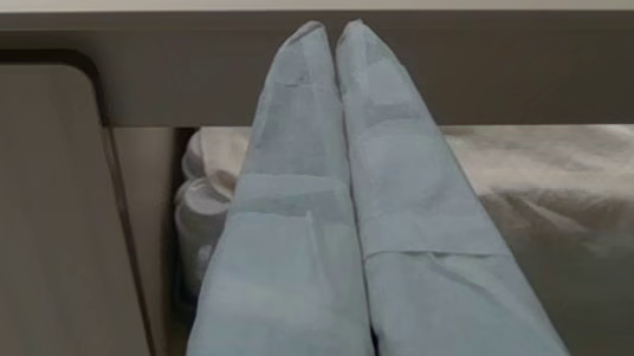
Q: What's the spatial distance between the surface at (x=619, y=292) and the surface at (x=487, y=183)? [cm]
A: 18.1cm.
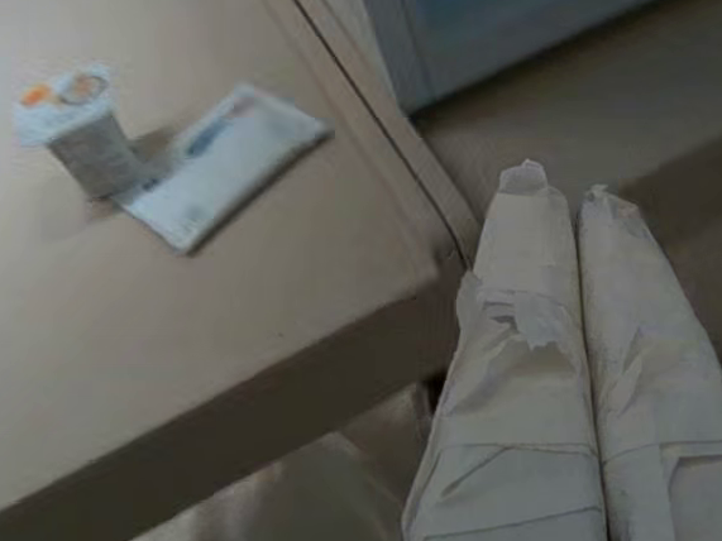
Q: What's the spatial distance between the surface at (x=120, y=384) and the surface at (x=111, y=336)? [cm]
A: 3.6cm.
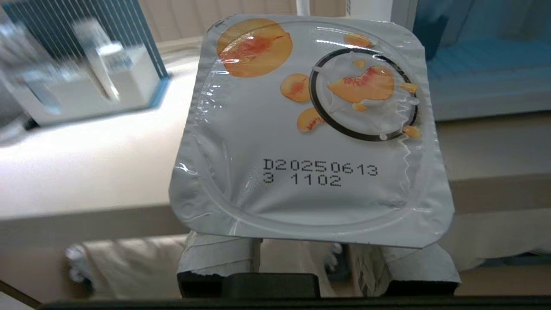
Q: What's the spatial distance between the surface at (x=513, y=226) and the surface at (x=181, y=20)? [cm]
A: 108.6cm.
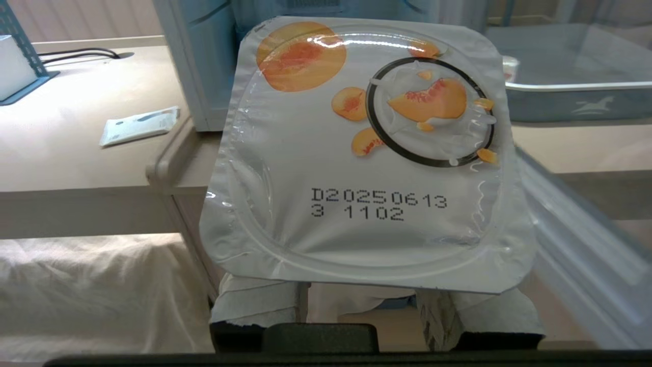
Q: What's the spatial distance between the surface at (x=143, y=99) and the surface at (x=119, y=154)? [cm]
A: 22.1cm.
